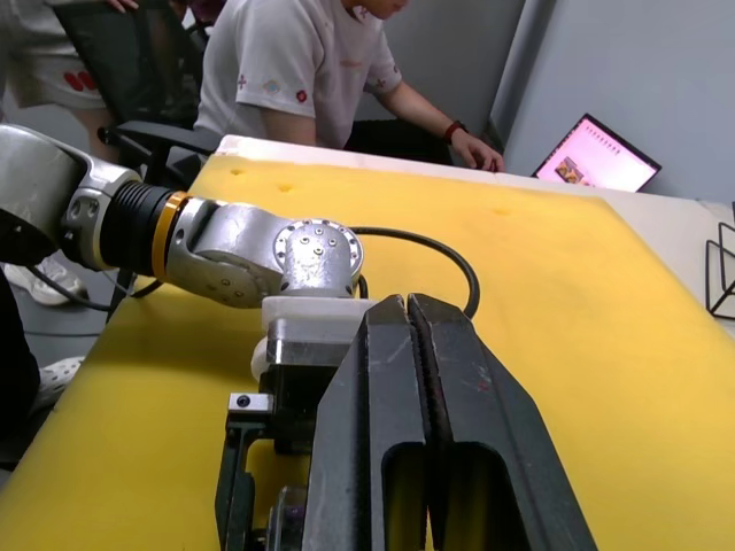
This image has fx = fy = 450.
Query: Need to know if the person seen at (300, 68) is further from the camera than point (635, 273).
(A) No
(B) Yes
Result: (B) Yes
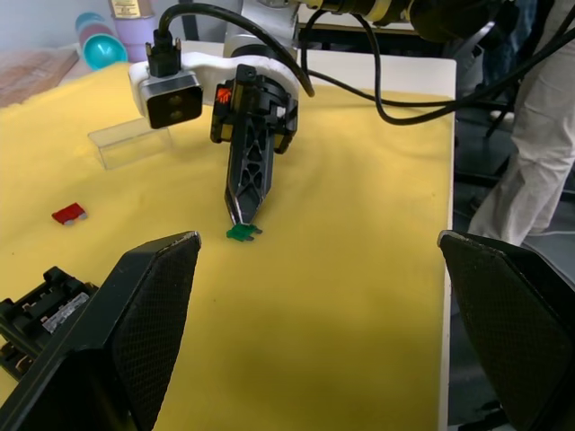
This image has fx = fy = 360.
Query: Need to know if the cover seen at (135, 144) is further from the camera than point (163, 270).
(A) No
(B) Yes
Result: (B) Yes
